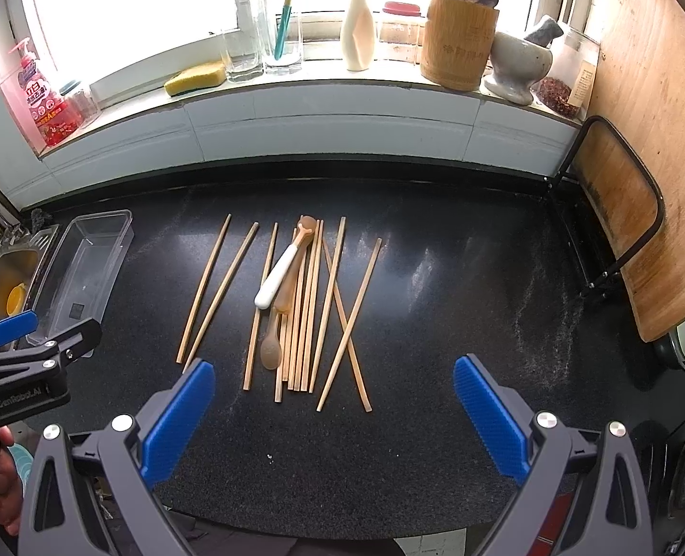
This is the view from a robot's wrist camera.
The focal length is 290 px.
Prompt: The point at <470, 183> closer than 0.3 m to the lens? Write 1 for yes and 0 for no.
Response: 0

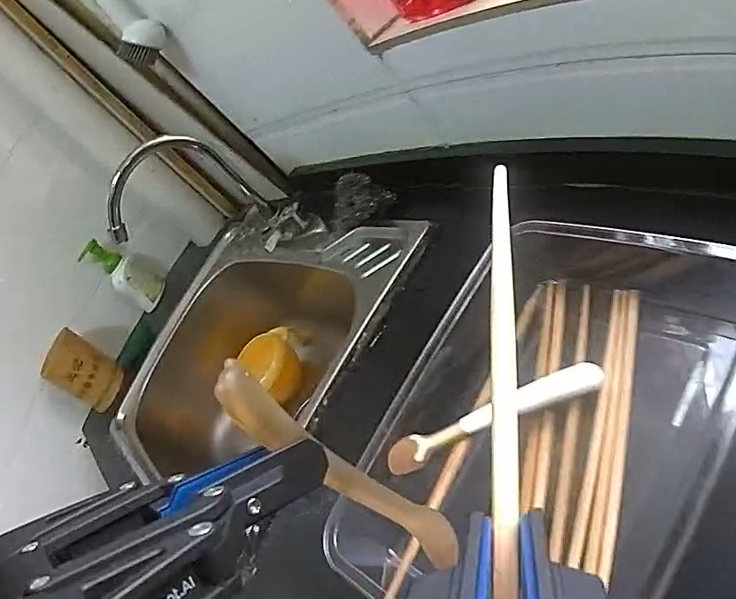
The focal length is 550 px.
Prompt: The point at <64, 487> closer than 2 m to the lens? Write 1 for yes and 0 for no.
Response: 1

